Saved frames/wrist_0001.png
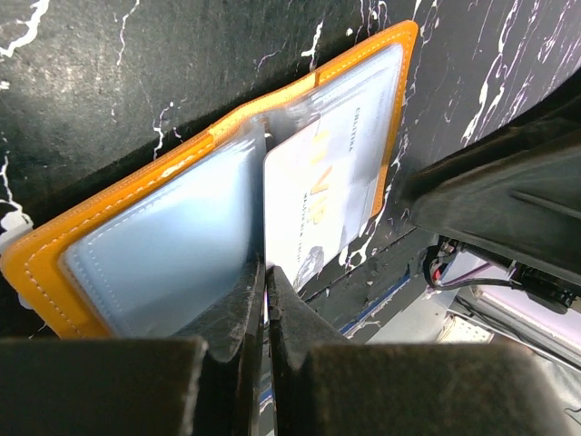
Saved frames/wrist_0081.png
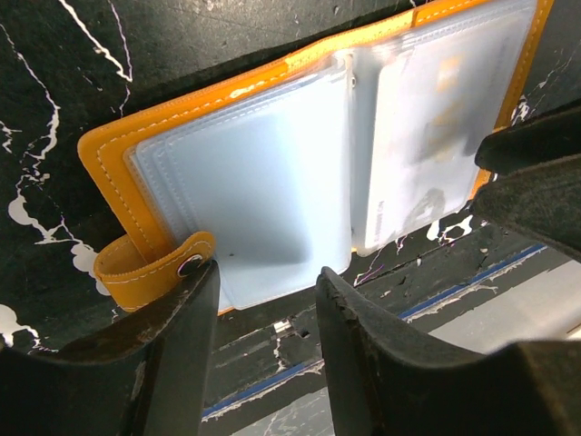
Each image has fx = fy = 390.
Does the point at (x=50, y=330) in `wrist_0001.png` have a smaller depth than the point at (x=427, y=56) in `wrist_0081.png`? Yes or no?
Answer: Yes.
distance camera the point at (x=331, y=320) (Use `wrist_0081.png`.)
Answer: 10.5 centimetres.
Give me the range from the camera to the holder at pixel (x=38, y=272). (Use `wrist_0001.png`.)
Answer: 8.2 centimetres.
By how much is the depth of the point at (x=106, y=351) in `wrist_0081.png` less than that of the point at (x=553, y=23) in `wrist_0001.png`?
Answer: 29.0 centimetres.
